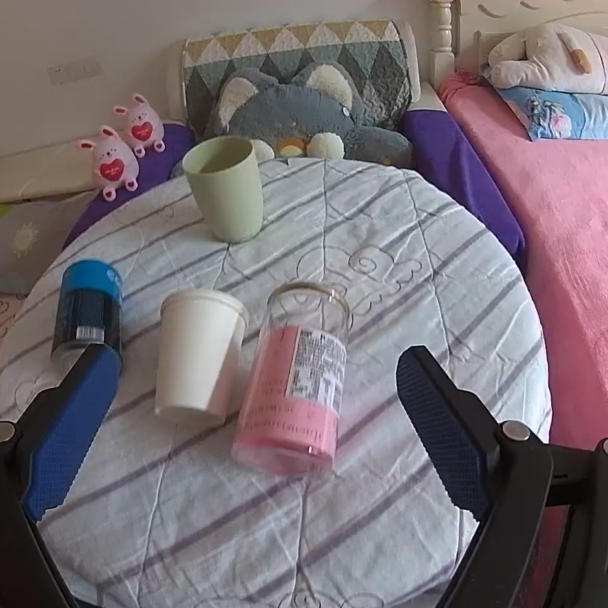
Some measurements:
A shout from the camera bounces off each object. Which of the grey cat plush or the blue lid sends its echo back slower?
a) the grey cat plush
b) the blue lid
a) the grey cat plush
Viewing this photo on a small screen that starts at the top and scrolls down, which of the grey cat plush or the white paper cup seen at 203,322 comes into view last?
a) the grey cat plush
b) the white paper cup
b) the white paper cup
If a scanner bar swept this photo starting at its right side, which would it pass over sooner, the pale green cup seen at 228,177 or the blue lid?
a) the pale green cup
b) the blue lid
a) the pale green cup
If the white paper cup seen at 203,322 were nudged away from the picture's centre line, which way would it travel, right or left?
a) left
b) right
a) left
Which is nearer to bumping into the top border of the picture: the white paper cup seen at 203,322 or the grey cat plush?
a) the grey cat plush
b) the white paper cup
a) the grey cat plush
Which side of the blue lid needs a block so the pale green cup seen at 228,177 can't slide sideways into it, left or right, from the camera's view?
a) left
b) right
b) right
